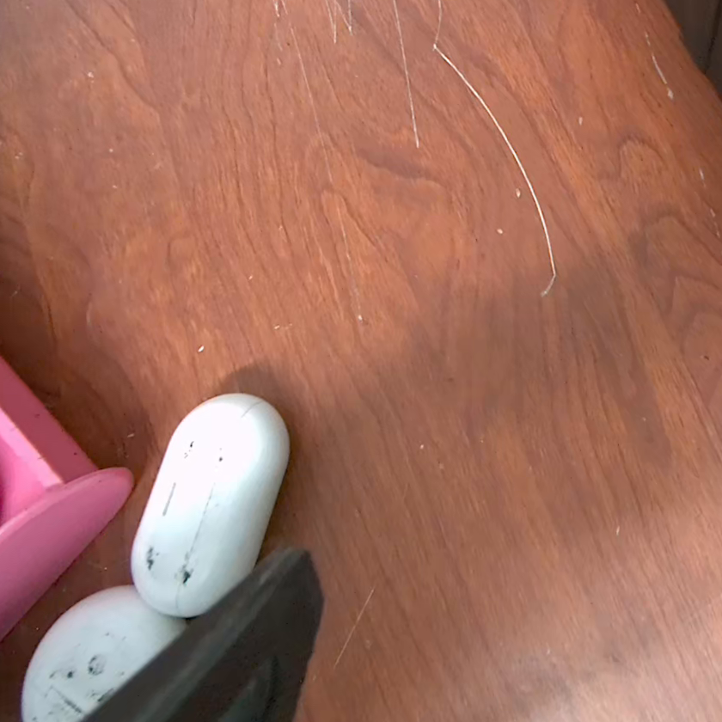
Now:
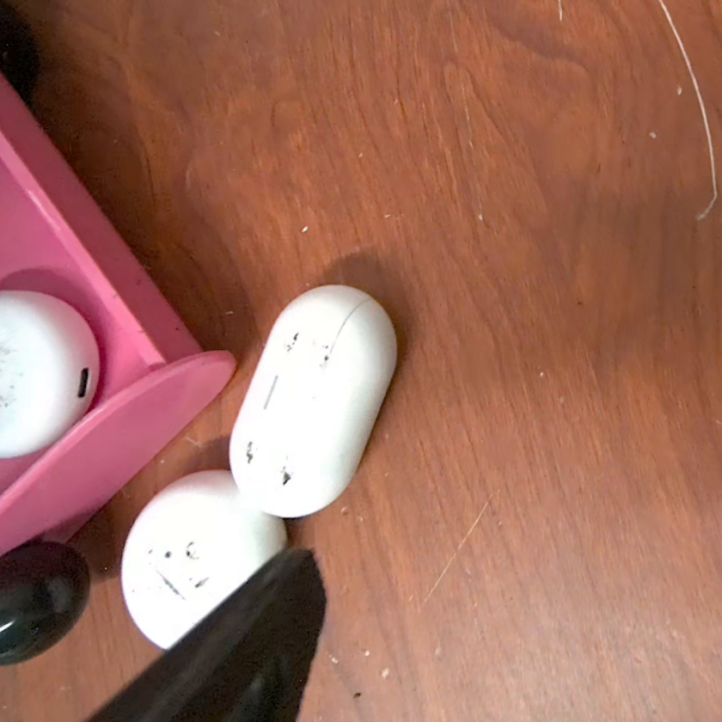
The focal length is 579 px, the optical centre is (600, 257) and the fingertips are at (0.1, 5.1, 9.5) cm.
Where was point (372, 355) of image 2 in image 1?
[266, 451]
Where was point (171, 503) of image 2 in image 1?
[72, 623]
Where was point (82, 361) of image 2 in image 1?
out of view
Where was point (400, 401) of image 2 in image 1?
[295, 491]
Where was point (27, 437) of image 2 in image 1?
out of view
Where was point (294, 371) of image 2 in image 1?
[191, 476]
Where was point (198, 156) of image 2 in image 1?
[98, 296]
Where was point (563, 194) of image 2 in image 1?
[430, 289]
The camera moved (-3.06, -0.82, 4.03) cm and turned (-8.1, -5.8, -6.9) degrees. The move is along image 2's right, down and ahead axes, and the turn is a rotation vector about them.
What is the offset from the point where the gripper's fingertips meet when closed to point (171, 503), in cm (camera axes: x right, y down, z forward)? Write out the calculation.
Match in image 1: (72, 623)
Lens distortion: small, but non-square pixels can throw off triangulation
Depth by eye ~ 17.4 cm
Right of the camera ~ -12.9 cm
Down from the camera ~ 6.9 cm
Offset = (right, down, depth) - fingertips = (-12.9, 6.9, 17.4) - (0.1, 5.1, 9.5) = (-13.0, 1.8, 7.9) cm
Between the fingers? no
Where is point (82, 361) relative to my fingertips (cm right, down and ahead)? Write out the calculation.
Match in image 1: out of view, so can't triangulate
Depth by eye ~ 18.3 cm
Right of the camera ~ -16.4 cm
Down from the camera ~ 3.1 cm
Offset = (right, down, depth) - fingertips = (-16.4, 3.1, 18.3) - (0.1, 5.1, 9.5) = (-16.5, -2.0, 8.8) cm
Between the fingers? no
